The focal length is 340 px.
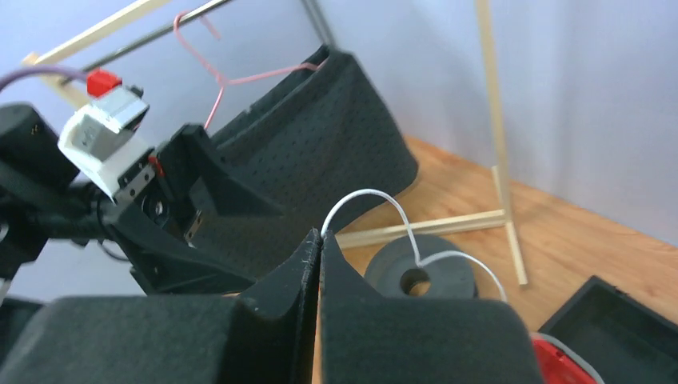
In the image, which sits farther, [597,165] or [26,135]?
[597,165]

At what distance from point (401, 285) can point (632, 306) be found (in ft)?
1.066

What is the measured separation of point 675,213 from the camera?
19.74 inches

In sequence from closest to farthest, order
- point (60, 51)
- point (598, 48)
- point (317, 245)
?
1. point (317, 245)
2. point (598, 48)
3. point (60, 51)

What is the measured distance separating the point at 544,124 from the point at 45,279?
40.81 inches

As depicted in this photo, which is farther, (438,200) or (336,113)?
(438,200)

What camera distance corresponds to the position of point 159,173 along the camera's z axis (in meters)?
0.287

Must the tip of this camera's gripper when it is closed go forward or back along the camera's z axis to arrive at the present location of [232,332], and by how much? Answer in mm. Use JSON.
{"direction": "back", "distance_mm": 116}

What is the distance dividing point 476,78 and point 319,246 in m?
0.594

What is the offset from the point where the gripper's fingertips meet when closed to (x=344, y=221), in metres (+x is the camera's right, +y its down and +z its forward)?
(0.027, 0.053, 0.647)

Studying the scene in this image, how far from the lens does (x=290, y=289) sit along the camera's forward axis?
0.081 metres

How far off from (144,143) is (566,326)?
580mm

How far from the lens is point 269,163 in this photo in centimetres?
57.4

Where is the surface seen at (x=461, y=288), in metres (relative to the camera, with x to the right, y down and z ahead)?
(0.210, 0.164, 0.570)

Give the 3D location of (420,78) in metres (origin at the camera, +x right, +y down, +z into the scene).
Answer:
(0.181, -0.237, 0.727)

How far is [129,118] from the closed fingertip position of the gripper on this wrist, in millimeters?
178

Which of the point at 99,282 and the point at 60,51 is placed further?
the point at 99,282

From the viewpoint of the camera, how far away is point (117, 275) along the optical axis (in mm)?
828

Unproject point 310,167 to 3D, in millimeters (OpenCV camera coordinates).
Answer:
(-45, -40, 614)

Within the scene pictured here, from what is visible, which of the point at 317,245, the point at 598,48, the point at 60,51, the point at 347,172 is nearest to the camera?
the point at 317,245

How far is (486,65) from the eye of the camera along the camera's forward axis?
1.380ft

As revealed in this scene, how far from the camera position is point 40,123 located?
0.258 metres

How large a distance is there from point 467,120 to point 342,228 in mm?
361

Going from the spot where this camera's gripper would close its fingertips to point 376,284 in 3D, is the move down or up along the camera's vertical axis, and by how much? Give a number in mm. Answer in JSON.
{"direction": "down", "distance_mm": 156}

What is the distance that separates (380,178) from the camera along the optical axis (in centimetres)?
74.9

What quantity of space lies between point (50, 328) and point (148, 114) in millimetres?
802

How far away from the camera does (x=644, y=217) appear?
0.546 metres
